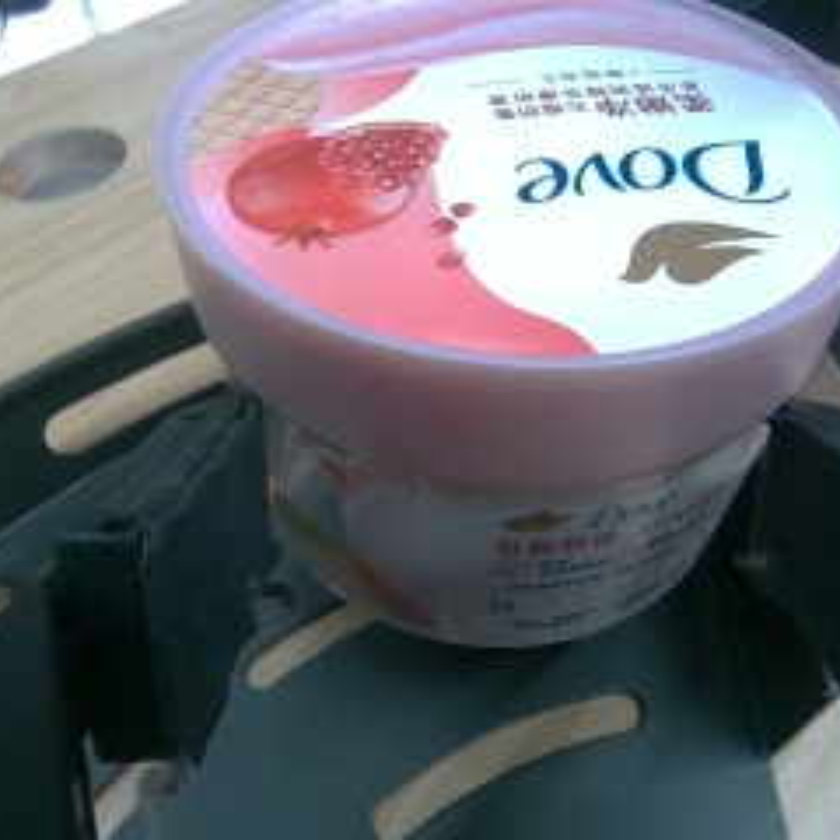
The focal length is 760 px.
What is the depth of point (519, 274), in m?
0.074
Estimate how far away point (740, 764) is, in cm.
14.4
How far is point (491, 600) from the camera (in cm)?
10.1
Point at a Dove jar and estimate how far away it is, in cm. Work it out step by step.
Location: (530, 208)
Endpoints: (204, 323), (834, 323)
Apparent span = 834 − 204 = 630 px
True span ≈ 6.6 cm
Distance = focal length × true span ÷ apparent span = 760 × 6.6 ÷ 630 = 8.0 cm
